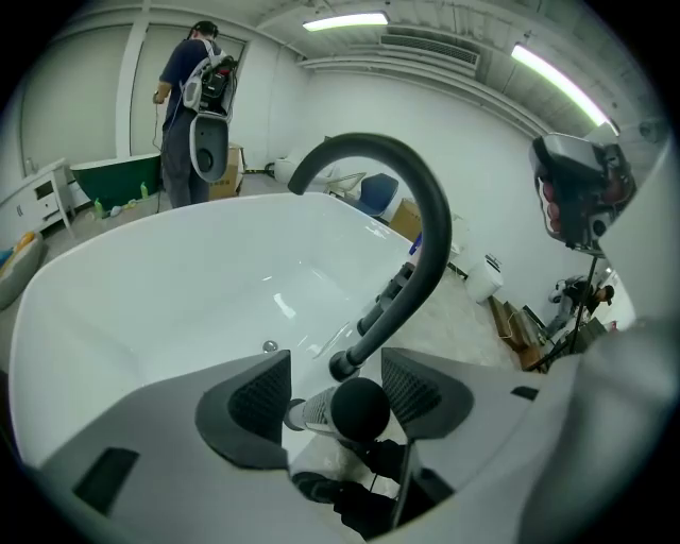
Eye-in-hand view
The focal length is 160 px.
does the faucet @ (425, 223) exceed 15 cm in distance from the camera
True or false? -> False
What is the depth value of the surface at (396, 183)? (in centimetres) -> 150.7
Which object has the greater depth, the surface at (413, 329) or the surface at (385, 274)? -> surface at (413, 329)
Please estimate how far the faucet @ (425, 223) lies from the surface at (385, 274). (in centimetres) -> 83.8
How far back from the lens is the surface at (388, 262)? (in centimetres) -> 89.7
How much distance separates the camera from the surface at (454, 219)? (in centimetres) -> 206.3
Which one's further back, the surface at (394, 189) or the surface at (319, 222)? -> surface at (394, 189)
